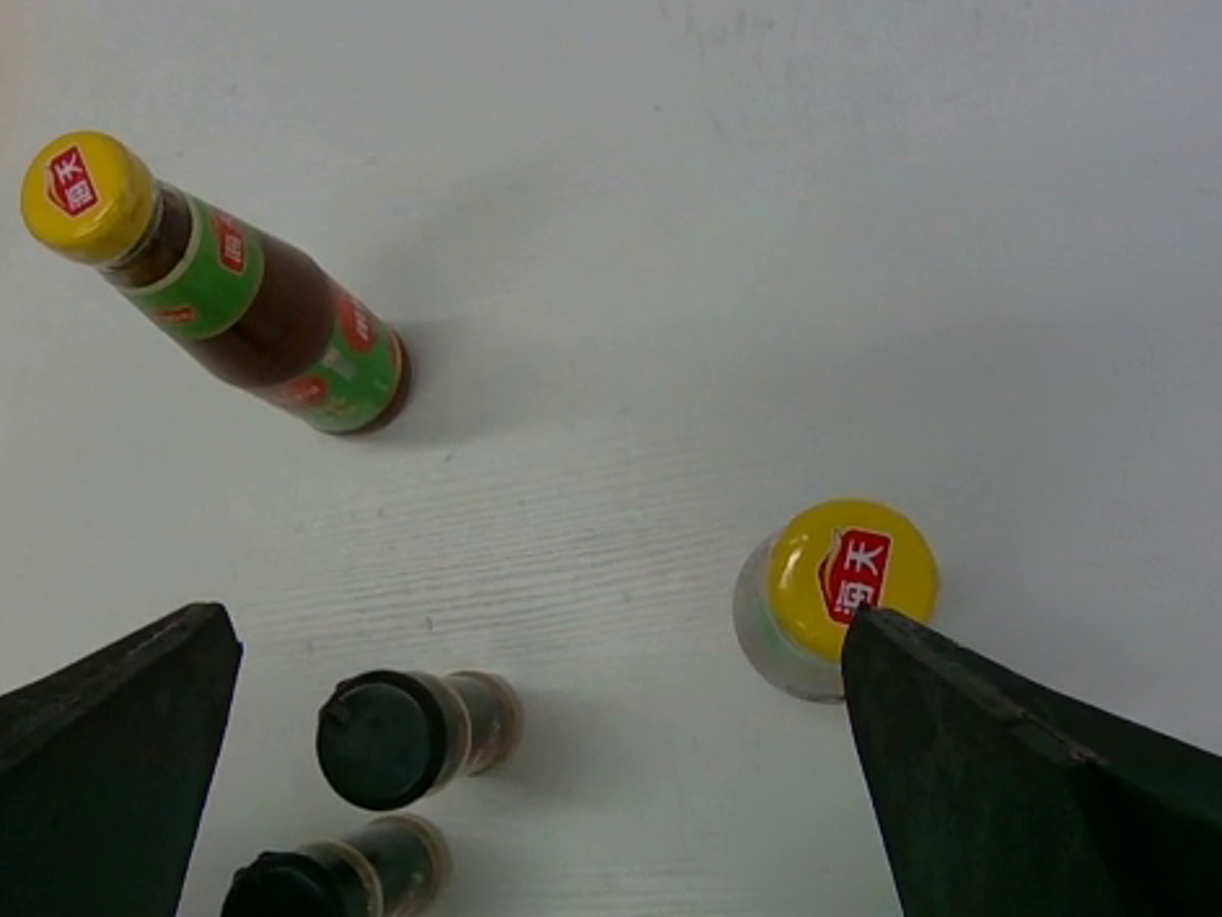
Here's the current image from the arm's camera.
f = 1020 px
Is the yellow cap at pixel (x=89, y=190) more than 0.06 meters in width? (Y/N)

N.

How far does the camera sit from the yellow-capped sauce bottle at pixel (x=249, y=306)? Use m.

Approx. 0.310 meters.

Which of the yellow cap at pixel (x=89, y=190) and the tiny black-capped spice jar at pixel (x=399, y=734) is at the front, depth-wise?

The yellow cap.

